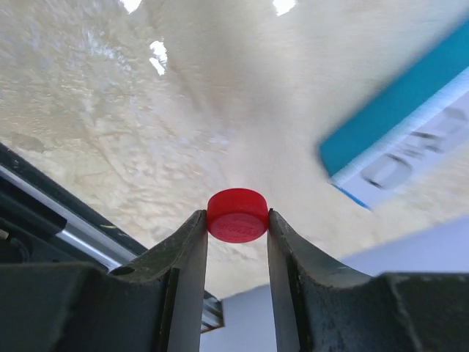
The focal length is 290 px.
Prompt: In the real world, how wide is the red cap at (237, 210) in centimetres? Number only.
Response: 2.9

